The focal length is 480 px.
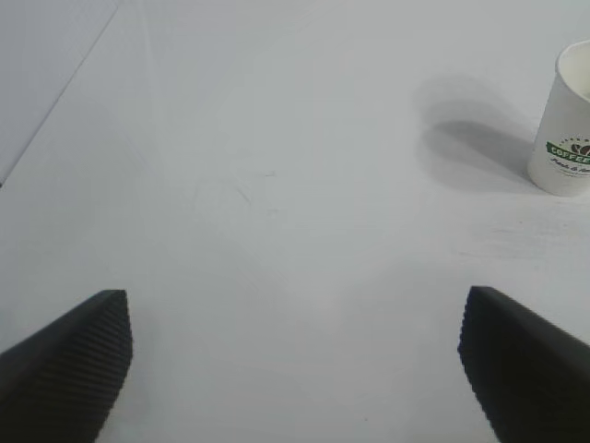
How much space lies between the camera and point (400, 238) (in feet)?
1.38

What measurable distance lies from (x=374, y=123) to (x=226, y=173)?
0.17m

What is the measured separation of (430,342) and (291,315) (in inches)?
4.32

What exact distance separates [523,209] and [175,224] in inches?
12.50

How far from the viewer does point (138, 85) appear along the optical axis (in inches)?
21.69

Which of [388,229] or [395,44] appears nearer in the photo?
[388,229]

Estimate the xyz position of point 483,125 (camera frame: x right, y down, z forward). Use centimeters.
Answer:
(18.8, -8.5, 49.2)

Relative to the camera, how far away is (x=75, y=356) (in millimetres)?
96

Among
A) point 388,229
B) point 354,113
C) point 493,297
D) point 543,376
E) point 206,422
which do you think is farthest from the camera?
point 354,113

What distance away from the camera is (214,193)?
45.9 cm

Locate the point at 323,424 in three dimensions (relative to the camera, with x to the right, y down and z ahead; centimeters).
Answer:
(1.6, 15.2, 33.9)

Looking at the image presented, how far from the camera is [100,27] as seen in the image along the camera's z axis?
60.8 cm

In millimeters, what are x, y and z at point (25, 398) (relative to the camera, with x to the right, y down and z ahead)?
(-45, 31, 79)

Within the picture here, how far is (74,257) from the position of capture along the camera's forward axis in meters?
0.43

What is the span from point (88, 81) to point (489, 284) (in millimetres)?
485

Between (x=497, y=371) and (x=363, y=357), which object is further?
(x=363, y=357)

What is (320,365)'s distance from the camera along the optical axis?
14.24 inches

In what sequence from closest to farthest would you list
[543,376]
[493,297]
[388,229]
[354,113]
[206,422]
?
[543,376] → [493,297] → [206,422] → [388,229] → [354,113]

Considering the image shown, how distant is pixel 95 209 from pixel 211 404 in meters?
0.22

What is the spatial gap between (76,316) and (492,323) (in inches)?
3.59

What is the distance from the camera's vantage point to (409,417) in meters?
0.34

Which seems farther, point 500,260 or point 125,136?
point 125,136

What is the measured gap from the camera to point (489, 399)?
0.11 m
